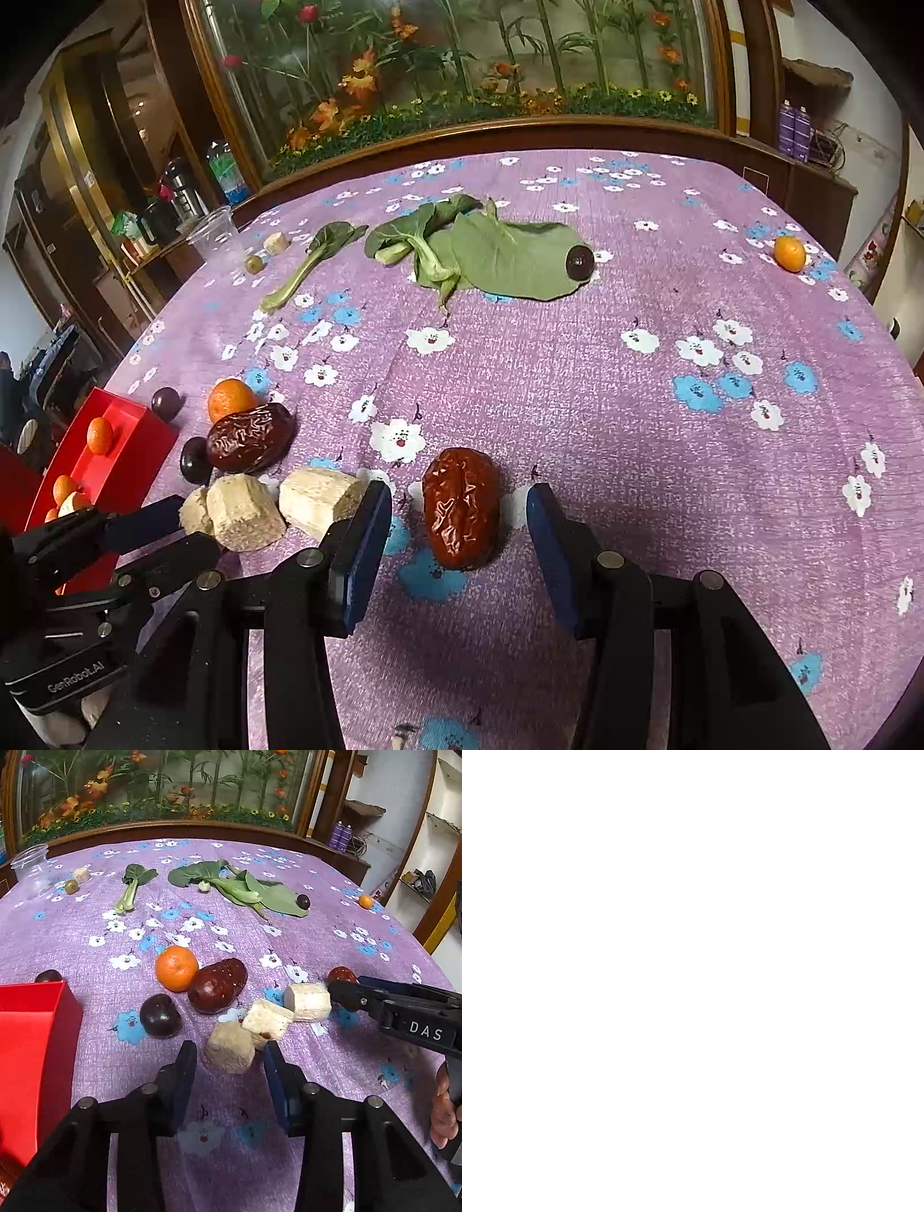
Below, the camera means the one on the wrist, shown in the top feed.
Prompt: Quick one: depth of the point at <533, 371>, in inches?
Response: It's roughly 6.8 inches from the lens.

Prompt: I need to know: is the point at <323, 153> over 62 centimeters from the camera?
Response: Yes

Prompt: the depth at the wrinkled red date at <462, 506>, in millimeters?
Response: Depth: 113 millimeters.

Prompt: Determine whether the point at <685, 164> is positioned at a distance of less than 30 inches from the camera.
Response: Yes

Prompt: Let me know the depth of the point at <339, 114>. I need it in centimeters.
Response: Depth: 91.1 centimeters.

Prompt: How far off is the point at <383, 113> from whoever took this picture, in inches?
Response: The point at <383, 113> sits about 36.8 inches away.

